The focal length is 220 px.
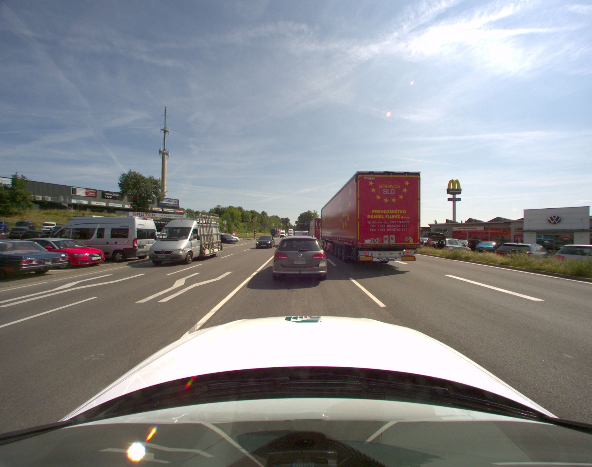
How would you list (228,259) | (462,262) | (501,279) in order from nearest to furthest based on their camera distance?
1. (501,279)
2. (462,262)
3. (228,259)

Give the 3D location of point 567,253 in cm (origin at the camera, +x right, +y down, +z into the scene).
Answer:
(1091, 87, 903)

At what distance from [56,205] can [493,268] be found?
282ft

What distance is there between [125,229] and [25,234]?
30.4 m

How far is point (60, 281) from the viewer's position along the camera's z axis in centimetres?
793

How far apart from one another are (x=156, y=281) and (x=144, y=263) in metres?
6.48

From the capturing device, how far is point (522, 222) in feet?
83.4

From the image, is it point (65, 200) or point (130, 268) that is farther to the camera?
point (65, 200)

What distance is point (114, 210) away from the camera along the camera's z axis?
219 ft

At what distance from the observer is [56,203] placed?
55.8m

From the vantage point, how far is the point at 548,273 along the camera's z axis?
7920 mm

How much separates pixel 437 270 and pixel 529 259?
401 centimetres

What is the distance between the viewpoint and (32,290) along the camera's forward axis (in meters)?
6.72

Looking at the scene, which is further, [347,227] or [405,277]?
[347,227]

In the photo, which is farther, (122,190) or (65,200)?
(65,200)

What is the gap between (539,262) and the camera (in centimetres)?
874

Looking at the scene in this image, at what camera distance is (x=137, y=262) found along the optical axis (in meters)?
12.7

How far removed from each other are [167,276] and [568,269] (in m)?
14.4

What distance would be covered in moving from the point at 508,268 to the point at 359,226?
6.67 m

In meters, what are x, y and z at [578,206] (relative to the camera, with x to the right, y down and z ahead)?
(27.42, -2.45, 21.85)

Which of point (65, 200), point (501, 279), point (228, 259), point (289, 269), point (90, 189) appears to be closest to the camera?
point (289, 269)

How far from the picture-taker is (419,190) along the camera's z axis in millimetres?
8828

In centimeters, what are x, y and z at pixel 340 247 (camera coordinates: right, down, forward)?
(229, 87, 1251)
